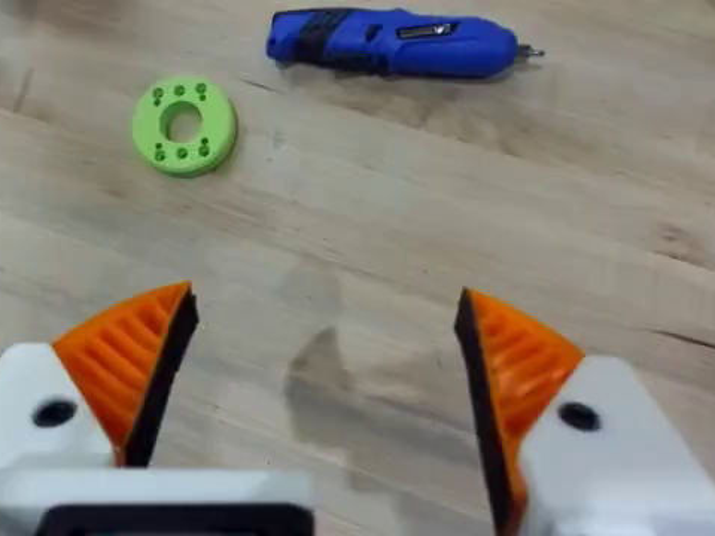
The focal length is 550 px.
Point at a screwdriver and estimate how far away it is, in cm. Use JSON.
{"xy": [396, 42], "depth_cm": 43.9}
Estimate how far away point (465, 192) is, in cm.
45.6
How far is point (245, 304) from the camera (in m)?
0.459
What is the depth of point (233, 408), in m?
0.447
